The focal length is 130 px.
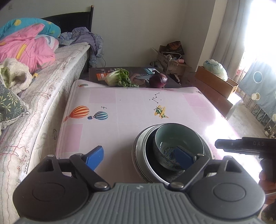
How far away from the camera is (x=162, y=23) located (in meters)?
1.49

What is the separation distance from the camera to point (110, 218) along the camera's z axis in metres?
0.04

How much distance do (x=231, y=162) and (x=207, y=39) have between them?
1.71 m

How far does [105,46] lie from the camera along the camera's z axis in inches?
62.65

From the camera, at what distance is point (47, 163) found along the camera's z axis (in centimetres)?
7.4

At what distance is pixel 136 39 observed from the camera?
5.308 ft

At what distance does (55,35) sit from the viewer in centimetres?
77.5

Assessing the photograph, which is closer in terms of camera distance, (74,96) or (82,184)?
(82,184)

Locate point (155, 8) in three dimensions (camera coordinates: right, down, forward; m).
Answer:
(0.232, -1.545, 1.309)

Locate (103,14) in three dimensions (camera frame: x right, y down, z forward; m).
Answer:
(-0.474, -1.380, 1.261)

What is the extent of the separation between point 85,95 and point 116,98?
12.3 centimetres

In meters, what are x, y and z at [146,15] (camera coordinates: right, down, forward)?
(0.102, -1.428, 1.384)

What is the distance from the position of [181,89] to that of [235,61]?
1.15m

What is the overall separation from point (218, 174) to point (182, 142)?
25.2 centimetres

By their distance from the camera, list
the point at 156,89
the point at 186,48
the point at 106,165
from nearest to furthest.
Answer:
1. the point at 106,165
2. the point at 156,89
3. the point at 186,48

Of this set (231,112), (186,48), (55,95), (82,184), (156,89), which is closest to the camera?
(82,184)

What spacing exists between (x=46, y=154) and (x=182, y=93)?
2.105ft

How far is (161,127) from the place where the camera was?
0.945ft

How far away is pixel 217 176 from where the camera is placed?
0.06 meters

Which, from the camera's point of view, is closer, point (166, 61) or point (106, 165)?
point (106, 165)

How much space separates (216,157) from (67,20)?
1998mm

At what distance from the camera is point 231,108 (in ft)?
2.92
